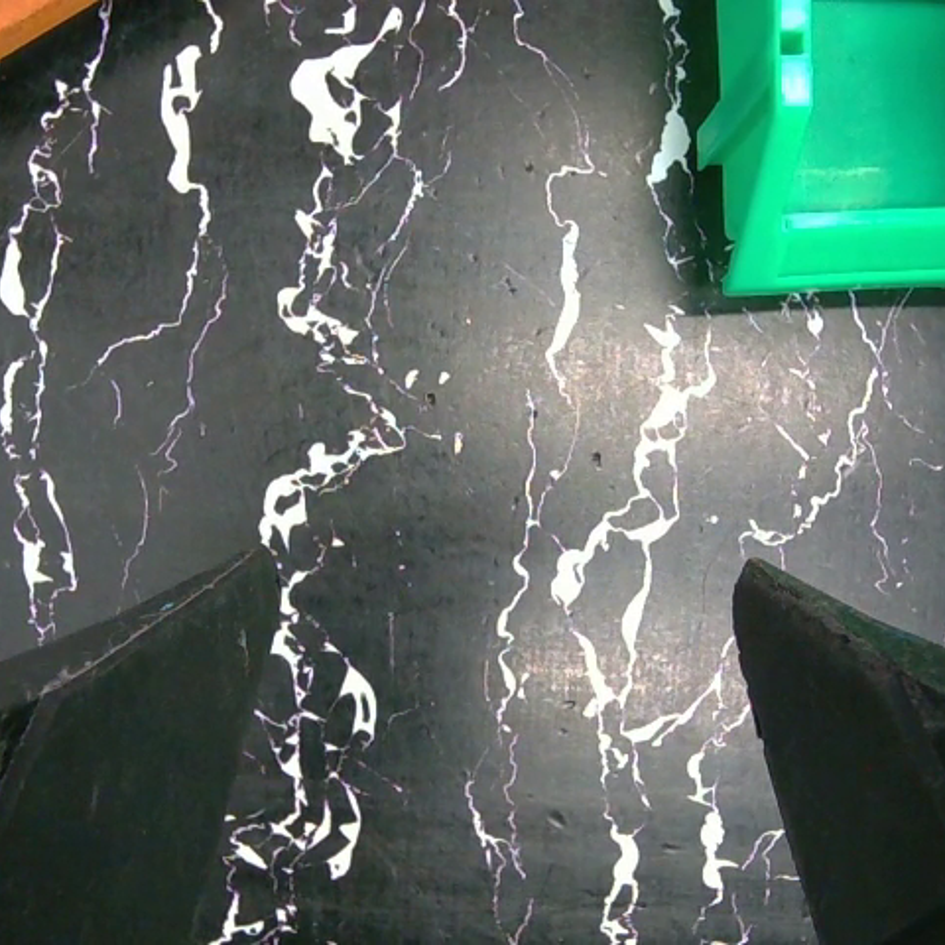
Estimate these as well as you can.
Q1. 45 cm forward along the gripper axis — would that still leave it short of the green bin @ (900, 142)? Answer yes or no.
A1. No

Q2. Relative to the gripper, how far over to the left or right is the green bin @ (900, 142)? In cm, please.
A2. Right: 14.5 cm

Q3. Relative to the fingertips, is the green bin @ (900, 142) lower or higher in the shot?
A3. Higher

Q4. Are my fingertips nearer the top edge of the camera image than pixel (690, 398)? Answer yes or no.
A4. No

